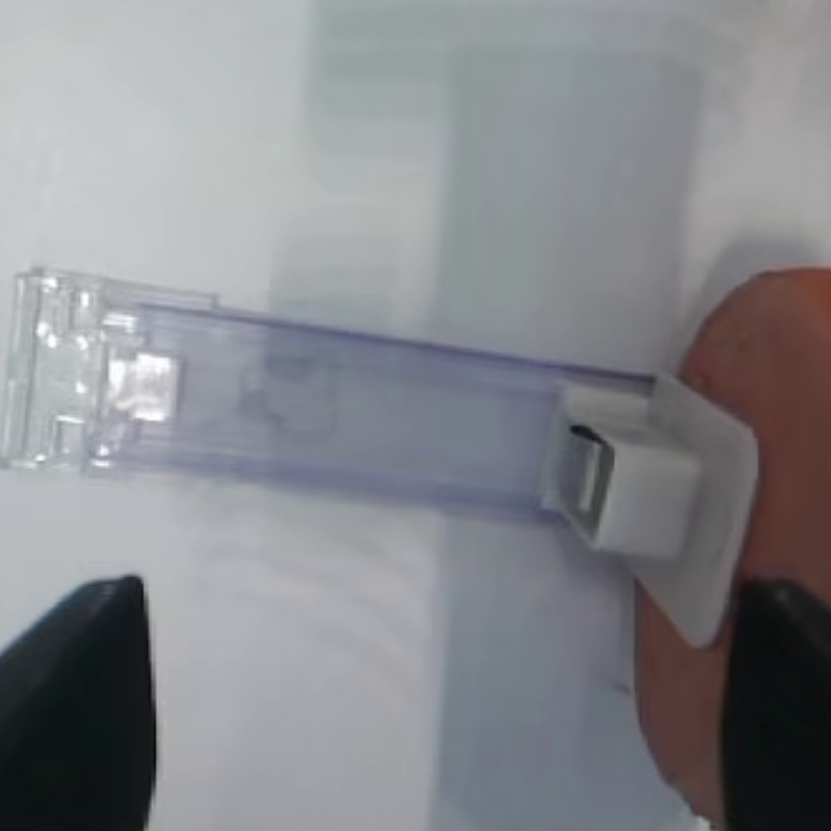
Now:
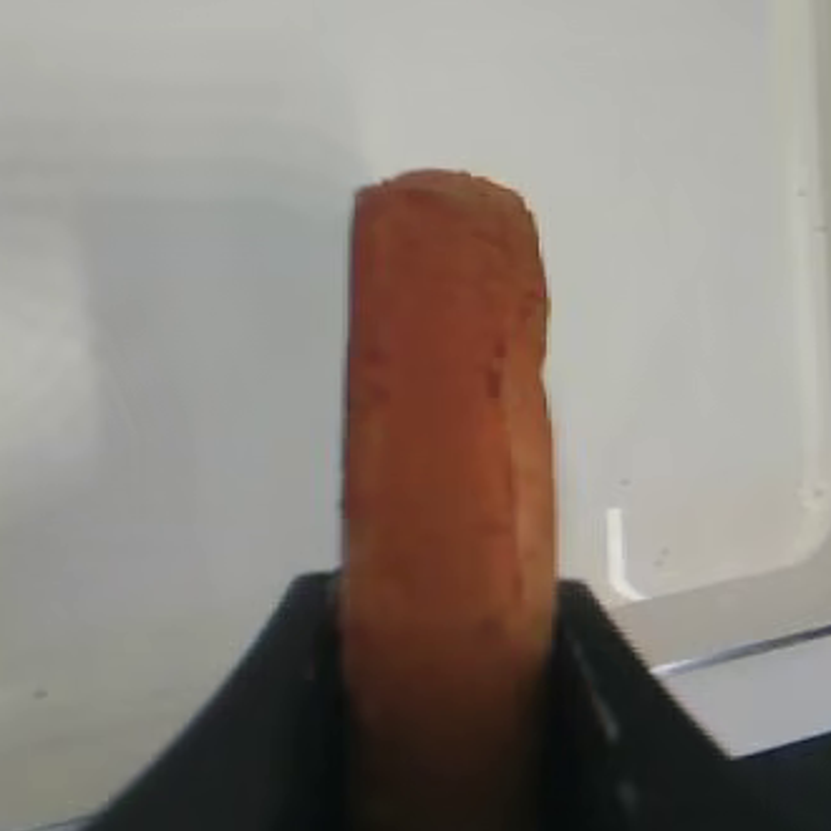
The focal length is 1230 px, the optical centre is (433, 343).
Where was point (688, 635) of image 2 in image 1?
out of view
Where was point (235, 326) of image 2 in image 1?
out of view
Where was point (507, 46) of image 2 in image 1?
out of view
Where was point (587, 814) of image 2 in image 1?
on the gripper
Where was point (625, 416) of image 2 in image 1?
out of view
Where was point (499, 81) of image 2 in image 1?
out of view
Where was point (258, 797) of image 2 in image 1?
on the gripper
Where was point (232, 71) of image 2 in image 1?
out of view
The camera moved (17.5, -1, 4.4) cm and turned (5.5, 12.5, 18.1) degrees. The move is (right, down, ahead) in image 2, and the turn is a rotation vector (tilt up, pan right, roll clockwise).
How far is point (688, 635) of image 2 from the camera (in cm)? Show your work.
Same point in image 1: out of view, so can't triangulate
Estimated depth ≈ 29.9 cm
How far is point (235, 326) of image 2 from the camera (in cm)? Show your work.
Same point in image 1: out of view, so can't triangulate
Estimated depth ≈ 26.4 cm
